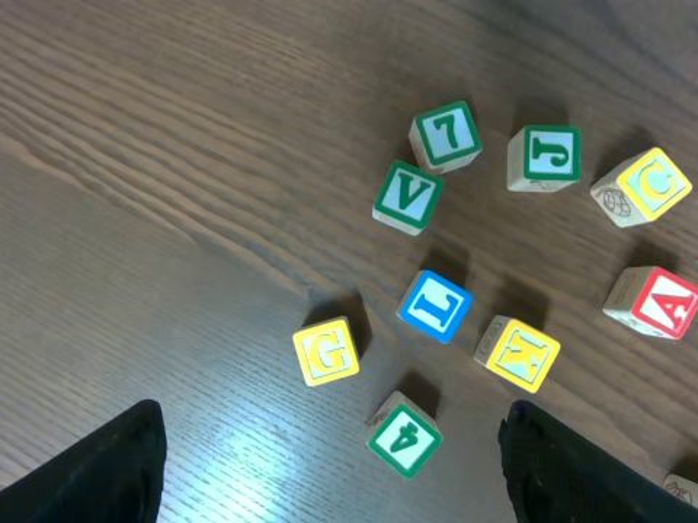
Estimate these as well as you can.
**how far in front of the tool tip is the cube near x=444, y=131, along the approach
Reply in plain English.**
19.1 cm from the fingertips.

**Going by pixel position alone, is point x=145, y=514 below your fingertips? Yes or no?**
Yes.

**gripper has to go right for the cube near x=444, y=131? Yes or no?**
Yes

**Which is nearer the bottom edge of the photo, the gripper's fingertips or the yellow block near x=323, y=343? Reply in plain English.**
The gripper's fingertips are closer to the bottom edge than the yellow block near x=323, y=343.

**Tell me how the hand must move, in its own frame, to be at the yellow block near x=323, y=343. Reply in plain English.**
You'd move 0.2 cm to the left, 7.9 cm down and 13.8 cm forward.

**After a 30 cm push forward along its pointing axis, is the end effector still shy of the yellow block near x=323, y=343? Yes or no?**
No

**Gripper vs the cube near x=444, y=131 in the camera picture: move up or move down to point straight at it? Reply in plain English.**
I'd say up.

